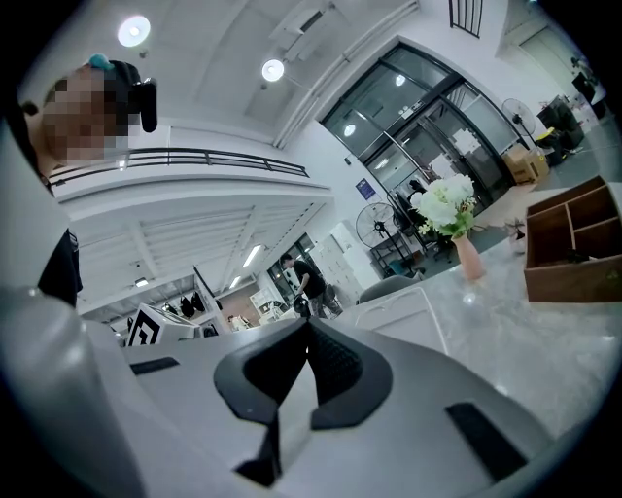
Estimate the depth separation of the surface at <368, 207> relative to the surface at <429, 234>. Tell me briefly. About 1.33 metres further away.
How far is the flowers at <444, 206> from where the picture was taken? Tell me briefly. The depth is 0.25 metres.
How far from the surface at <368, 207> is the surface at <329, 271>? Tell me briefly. Looks like 1.88 metres.
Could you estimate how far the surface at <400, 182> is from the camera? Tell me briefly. Estimated at 2.74 metres.
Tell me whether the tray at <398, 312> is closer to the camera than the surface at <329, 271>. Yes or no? Yes.
